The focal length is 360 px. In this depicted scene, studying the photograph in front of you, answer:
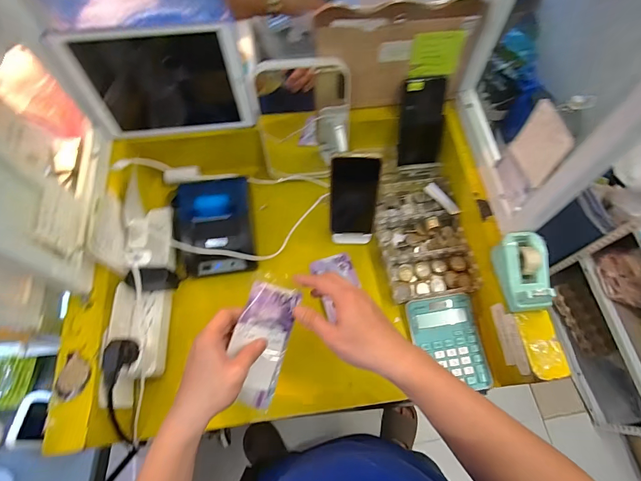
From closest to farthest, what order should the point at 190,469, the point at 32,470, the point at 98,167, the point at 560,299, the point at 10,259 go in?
the point at 190,469 → the point at 10,259 → the point at 98,167 → the point at 32,470 → the point at 560,299

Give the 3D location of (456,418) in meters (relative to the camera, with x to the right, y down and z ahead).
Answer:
(0.135, 0.175, 0.344)

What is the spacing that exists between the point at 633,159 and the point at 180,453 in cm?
140.1

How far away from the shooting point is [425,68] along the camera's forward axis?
0.572m

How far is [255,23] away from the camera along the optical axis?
49.54 inches

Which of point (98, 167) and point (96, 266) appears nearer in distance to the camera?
point (96, 266)

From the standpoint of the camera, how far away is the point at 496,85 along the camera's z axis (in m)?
1.639

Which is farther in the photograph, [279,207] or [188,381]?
[279,207]

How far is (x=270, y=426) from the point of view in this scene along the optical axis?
1263mm

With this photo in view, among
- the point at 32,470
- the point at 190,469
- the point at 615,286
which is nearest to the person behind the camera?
the point at 190,469

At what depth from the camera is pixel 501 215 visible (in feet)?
1.715

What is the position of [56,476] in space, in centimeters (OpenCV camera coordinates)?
(-47.0, 42.2, 65.4)

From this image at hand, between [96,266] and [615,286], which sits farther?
[615,286]

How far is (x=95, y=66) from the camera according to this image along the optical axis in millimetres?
658

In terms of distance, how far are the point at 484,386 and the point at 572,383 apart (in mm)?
1117

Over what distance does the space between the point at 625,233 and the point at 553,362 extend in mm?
889

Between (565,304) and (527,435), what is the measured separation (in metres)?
1.279

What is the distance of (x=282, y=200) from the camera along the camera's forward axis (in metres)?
0.673

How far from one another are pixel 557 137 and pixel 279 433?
122.5 centimetres

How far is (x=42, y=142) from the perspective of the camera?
564mm

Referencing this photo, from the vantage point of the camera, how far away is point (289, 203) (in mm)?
671

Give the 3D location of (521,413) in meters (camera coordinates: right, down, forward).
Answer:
(0.755, 0.650, 1.295)
